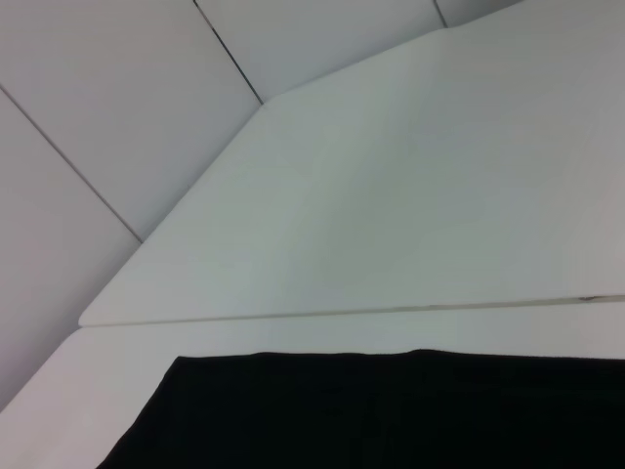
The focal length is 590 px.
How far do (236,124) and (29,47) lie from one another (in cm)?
38.8

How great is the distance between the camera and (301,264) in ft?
2.039

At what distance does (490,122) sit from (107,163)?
621mm

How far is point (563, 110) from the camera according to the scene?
0.564 meters

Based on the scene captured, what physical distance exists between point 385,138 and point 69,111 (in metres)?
0.505

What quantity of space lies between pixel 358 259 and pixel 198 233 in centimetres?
36.8

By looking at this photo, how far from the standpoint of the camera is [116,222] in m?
0.969

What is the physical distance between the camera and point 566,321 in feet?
1.232

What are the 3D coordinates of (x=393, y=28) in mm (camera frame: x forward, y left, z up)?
(966, -121, 338)

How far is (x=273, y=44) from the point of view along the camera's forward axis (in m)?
1.088

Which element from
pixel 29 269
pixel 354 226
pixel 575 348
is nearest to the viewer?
pixel 575 348

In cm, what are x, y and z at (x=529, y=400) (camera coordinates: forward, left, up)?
(34.5, -12.2, -9.5)

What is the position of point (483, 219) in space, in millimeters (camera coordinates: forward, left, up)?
(504, -141, 15)

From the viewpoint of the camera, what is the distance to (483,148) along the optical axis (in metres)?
0.593

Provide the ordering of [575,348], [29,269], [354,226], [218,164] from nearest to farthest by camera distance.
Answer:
1. [575,348]
2. [354,226]
3. [29,269]
4. [218,164]

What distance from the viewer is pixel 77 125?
0.929 metres

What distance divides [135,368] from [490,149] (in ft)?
1.453

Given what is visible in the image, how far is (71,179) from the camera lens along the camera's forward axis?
919 mm

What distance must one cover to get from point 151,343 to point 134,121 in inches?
18.31

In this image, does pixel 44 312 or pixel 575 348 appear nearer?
pixel 575 348

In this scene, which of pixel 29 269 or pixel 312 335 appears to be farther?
pixel 29 269

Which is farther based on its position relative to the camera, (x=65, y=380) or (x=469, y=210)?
(x=65, y=380)

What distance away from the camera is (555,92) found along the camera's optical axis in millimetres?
599
